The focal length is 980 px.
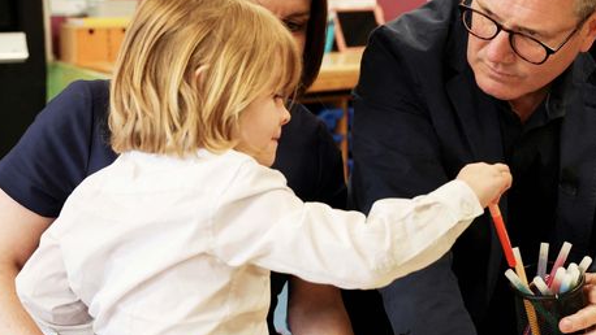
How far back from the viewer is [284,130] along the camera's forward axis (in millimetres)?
1613

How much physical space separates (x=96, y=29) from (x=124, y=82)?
98.1 inches

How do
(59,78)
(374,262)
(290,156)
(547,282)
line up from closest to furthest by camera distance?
(374,262)
(547,282)
(290,156)
(59,78)

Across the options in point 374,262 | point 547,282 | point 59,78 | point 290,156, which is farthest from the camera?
point 59,78

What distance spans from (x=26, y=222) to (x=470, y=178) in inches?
26.5

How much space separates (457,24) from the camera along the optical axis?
171 centimetres

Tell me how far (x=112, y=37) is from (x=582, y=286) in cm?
266

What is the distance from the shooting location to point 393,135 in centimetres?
165

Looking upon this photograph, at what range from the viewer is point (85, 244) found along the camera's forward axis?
1.18m

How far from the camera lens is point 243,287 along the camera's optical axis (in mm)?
1154

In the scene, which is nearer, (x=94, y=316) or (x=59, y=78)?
(x=94, y=316)

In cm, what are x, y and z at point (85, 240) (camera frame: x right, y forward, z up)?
(-25, 118, -9)

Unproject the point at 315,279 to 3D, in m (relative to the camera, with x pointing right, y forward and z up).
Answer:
(0.02, 1.09, -0.13)

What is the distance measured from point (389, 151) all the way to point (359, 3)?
9.34 ft

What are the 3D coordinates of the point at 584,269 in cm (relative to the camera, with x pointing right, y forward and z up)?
(39, 132, -14)

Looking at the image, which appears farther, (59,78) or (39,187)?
(59,78)

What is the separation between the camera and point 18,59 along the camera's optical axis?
3420 millimetres

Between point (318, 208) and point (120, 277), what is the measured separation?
25 cm

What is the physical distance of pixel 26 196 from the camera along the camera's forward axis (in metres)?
1.43

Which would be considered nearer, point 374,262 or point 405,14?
point 374,262

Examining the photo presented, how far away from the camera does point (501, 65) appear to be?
1.51 meters

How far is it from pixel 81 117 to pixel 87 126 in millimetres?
16

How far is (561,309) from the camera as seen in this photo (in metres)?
1.26
